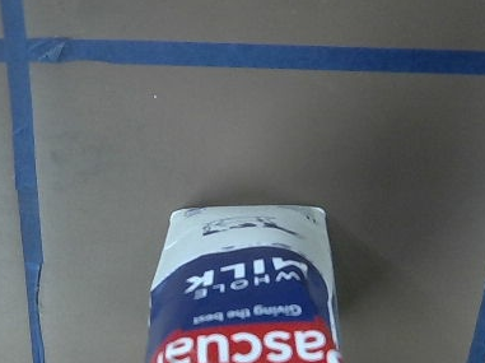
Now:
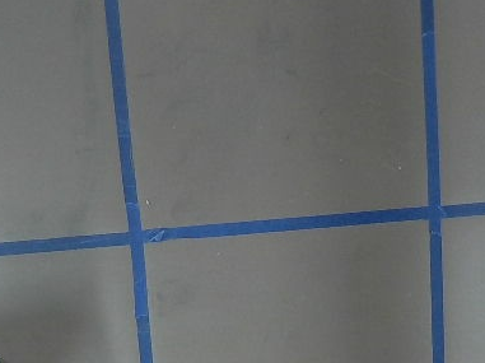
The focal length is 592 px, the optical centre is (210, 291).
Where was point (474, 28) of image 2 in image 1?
out of view
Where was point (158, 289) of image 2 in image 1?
[51, 146]
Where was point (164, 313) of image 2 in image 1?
[61, 187]
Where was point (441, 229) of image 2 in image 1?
out of view
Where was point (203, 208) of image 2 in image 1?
[133, 8]
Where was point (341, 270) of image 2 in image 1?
[362, 151]
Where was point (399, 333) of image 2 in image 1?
[436, 263]
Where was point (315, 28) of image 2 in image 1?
out of view
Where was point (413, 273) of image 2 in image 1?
[482, 170]
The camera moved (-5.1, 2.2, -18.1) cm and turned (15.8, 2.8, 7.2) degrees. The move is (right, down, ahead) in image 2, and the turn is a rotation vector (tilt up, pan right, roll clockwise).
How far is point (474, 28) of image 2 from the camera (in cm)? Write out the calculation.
In image 1: out of view, so can't triangulate
Depth by eye ~ 45.1 cm
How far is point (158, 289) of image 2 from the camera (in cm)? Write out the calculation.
In image 1: (51, 146)
Lens distortion: small
Without the rotation = (51, 146) rotated by (-15.8, -2.8, -7.2) degrees = (17, 333)
Disparity in x = 17 - 158 = -141 px
Pixels from centre = 17 - 210 = -193 px
Depth = (focal length * move right - pixels from centre * move ahead) / disparity = (592 * (-5.1) - (-193) * (-18.1)) / (-141) = (-3019.2 - 3493.3) / (-141) = -6512.5 / (-141) = 46.2 cm
